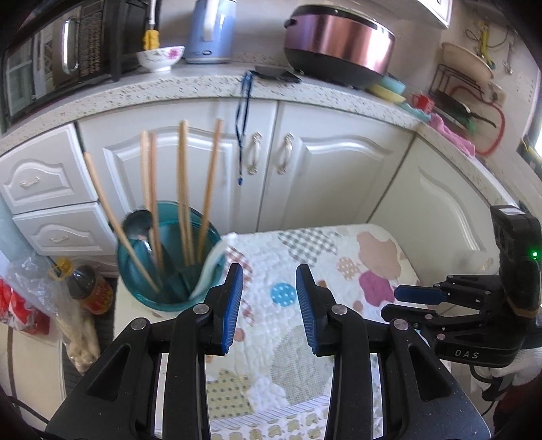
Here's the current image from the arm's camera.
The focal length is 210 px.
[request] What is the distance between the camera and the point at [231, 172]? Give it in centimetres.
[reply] About 47.6 cm
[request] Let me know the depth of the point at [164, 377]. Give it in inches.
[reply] About 7.7 in
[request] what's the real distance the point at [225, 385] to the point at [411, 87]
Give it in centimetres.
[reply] About 125.8 cm
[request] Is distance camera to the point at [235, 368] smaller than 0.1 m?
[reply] No
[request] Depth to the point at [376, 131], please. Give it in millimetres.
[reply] About 460 mm
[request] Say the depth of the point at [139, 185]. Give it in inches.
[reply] About 17.0 in
